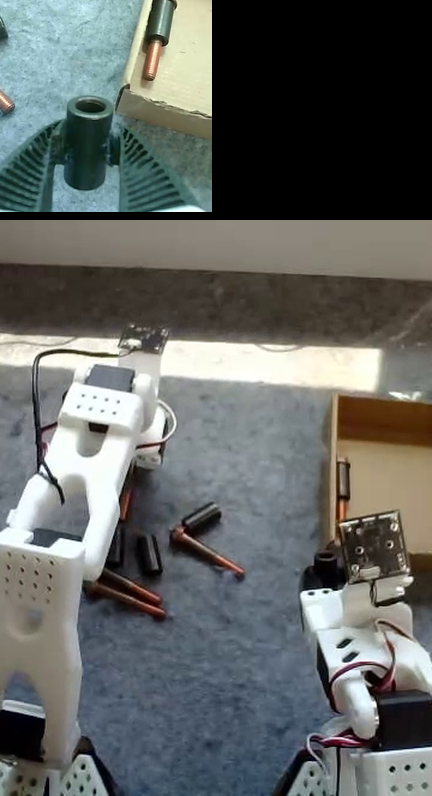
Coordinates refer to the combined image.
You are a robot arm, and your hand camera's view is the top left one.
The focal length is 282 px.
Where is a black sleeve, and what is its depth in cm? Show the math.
Pixel: (90, 156)
Opposite edges: (79, 190), (92, 96)
Size in the image = sqrt((92 - 79)**2 + (190 - 96)**2) = 95 px
Real size ~ 4.0 cm
Depth = focal length * real size / size in the image = 282 * 4.0 / 95 = 11.9 cm
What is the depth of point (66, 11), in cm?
23.3
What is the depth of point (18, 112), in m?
0.20
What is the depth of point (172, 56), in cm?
22.2
